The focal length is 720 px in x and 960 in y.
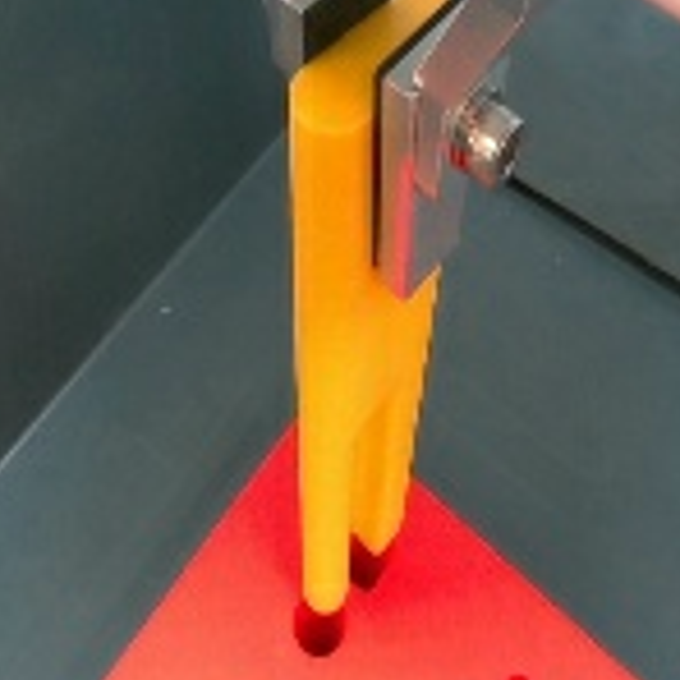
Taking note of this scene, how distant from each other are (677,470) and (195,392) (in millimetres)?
230

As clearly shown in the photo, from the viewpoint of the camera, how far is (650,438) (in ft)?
1.113

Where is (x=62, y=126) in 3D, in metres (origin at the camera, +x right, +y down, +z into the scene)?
(-0.123, -0.071, 0.316)

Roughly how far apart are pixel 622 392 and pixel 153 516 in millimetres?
227

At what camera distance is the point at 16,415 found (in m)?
0.332

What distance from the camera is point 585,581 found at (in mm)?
307

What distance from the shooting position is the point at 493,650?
0.244 metres

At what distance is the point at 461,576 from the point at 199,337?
0.170 m

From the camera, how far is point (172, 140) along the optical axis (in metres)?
0.367

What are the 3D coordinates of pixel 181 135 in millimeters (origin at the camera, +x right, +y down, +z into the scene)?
(-82, -79, 371)

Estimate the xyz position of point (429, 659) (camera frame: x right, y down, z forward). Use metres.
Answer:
(0.031, 0.082, 0.243)

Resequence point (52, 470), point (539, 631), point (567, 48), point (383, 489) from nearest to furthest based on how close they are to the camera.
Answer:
1. point (383, 489)
2. point (539, 631)
3. point (52, 470)
4. point (567, 48)

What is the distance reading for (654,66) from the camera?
36.6 centimetres

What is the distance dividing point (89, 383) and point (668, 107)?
30.8cm

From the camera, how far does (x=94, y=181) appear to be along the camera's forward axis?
1.101 ft

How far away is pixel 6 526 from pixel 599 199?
0.320 metres

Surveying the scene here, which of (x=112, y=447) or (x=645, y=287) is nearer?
(x=112, y=447)

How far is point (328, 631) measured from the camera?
0.864 ft

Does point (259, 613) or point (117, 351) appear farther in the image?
point (117, 351)

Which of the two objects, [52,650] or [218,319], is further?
[218,319]

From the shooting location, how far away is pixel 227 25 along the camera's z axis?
37.4cm

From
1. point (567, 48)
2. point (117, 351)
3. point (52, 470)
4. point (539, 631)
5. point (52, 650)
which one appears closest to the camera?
point (539, 631)

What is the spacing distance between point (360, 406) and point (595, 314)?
0.235 m
